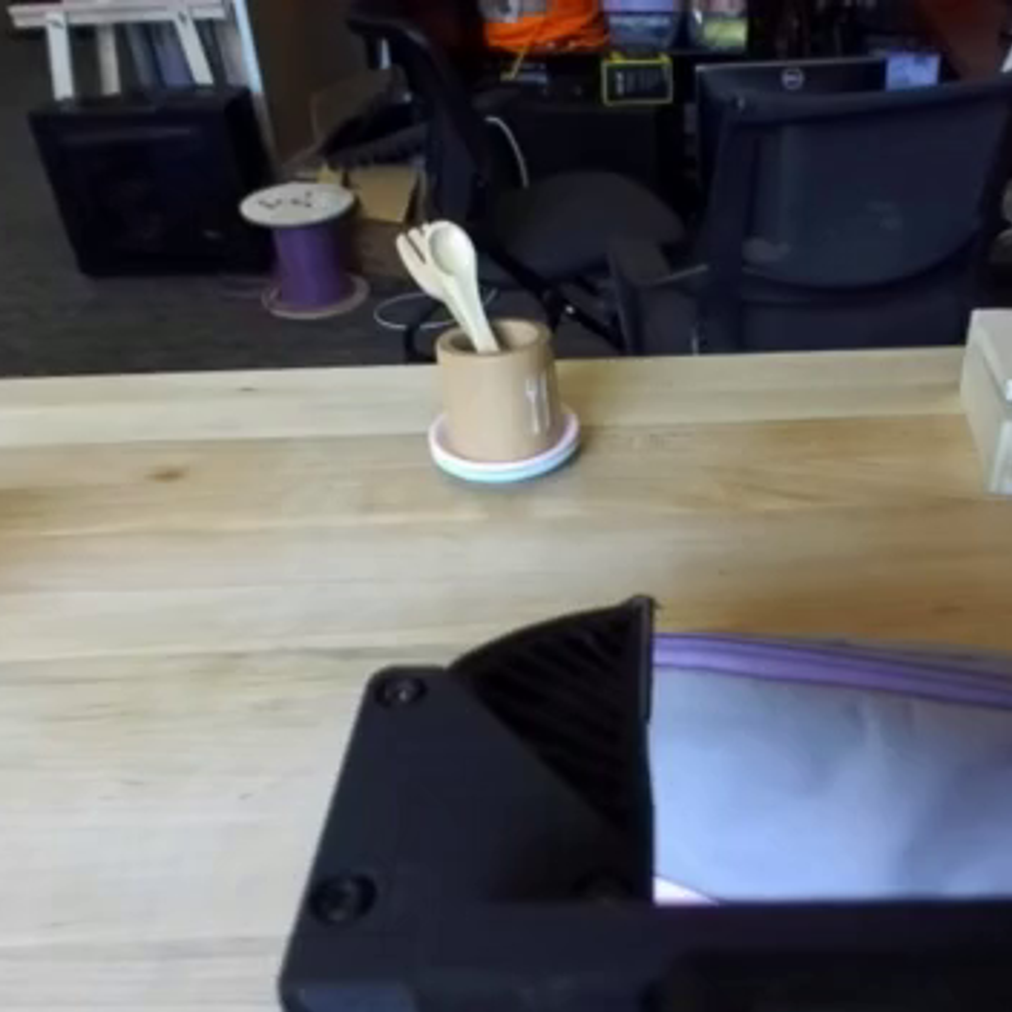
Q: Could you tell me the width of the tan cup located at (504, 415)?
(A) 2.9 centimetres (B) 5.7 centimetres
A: (B) 5.7 centimetres
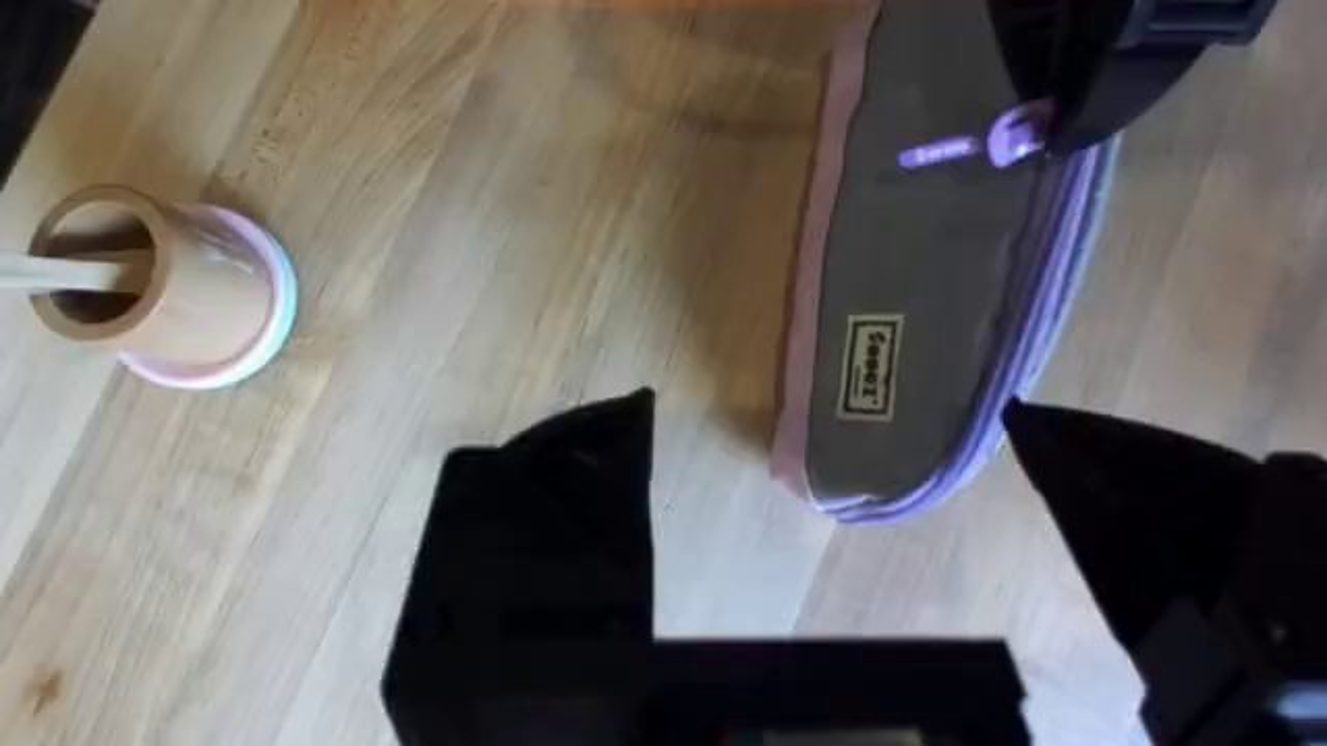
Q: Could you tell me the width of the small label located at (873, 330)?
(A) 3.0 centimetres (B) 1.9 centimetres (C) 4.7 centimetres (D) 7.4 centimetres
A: (B) 1.9 centimetres
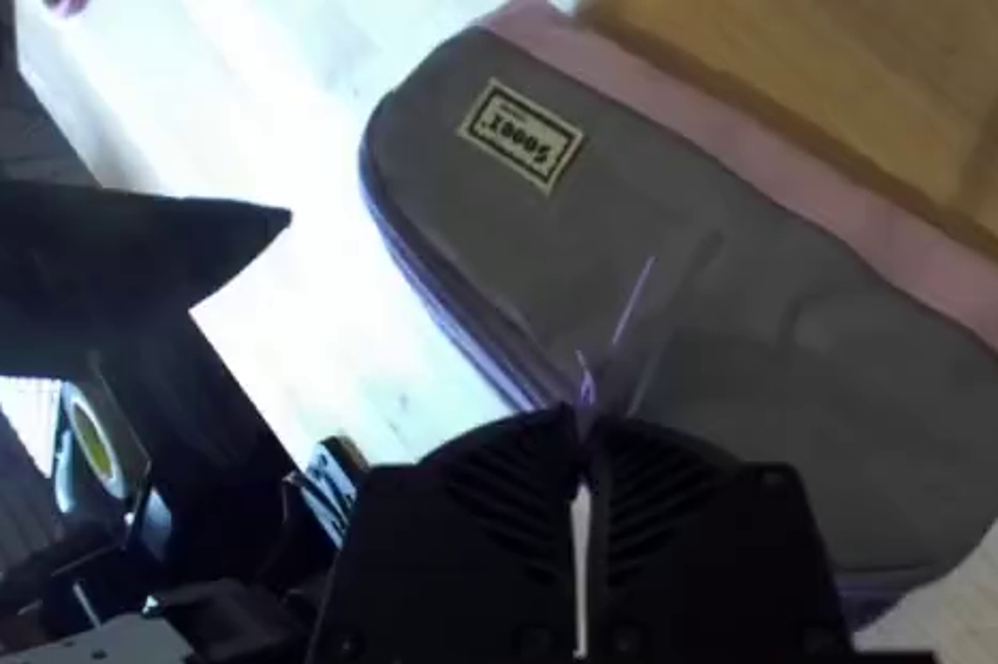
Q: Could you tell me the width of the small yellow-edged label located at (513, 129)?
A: 2.1 centimetres
